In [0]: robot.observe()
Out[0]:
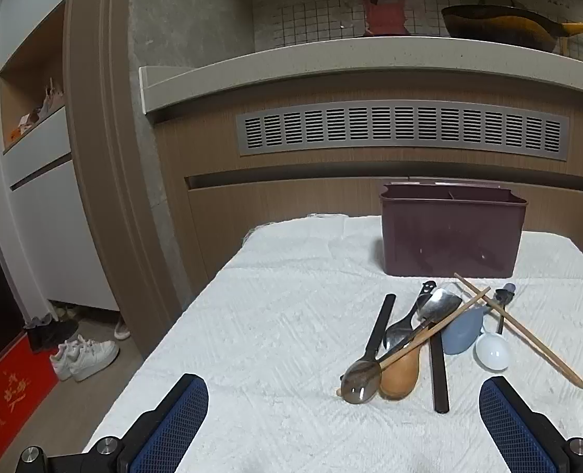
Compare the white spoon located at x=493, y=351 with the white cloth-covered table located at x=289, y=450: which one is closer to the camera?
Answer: The white cloth-covered table.
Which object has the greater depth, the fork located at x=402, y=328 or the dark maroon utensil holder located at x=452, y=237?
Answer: The dark maroon utensil holder.
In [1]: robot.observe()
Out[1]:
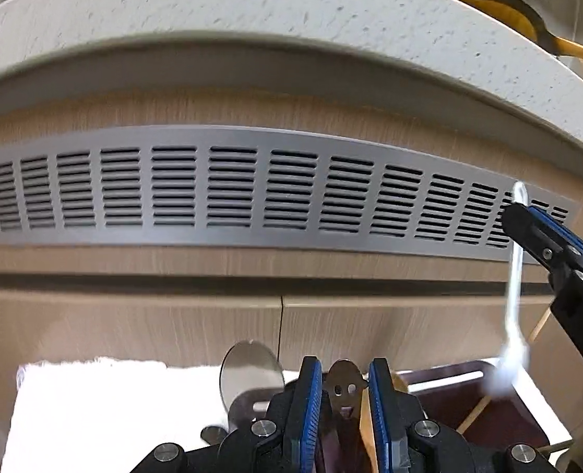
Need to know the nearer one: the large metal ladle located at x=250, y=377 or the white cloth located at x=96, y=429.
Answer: The large metal ladle.
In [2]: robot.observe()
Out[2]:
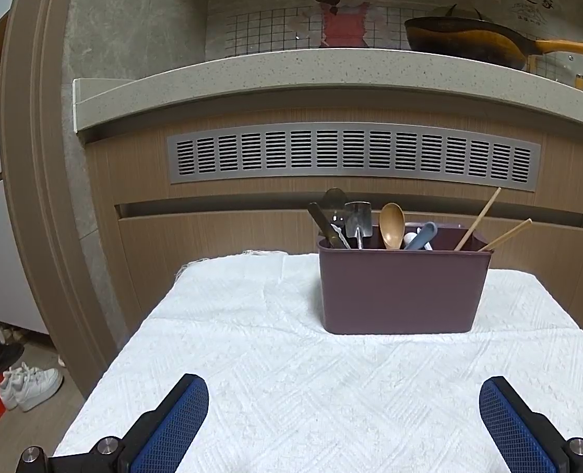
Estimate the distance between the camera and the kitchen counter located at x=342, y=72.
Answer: ~15.0 inches.
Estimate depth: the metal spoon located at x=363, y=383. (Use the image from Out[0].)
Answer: ~9.0 inches.
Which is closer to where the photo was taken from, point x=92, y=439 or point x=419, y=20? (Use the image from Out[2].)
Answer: Point x=92, y=439.
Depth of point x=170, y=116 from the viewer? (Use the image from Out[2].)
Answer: ~18.4 inches.
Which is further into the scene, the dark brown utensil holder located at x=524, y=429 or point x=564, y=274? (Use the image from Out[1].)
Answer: The dark brown utensil holder located at x=524, y=429.
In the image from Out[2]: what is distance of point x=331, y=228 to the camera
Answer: ~13.3 inches.
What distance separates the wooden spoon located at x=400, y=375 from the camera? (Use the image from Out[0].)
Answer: ~9.0 inches.
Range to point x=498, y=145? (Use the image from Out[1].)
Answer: ~7.8 inches.
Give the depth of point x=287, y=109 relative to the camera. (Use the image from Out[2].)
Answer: ~17.1 inches.
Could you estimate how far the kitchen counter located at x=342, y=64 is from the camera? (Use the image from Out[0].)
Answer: ~17.4 inches.
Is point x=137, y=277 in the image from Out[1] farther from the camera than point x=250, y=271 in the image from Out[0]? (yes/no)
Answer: No.
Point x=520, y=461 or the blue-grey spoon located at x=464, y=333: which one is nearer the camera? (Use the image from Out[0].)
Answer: Point x=520, y=461.
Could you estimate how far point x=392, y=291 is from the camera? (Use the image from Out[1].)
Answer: ~10.4 inches.
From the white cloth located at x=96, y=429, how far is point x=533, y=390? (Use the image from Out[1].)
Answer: ~18.3 inches.
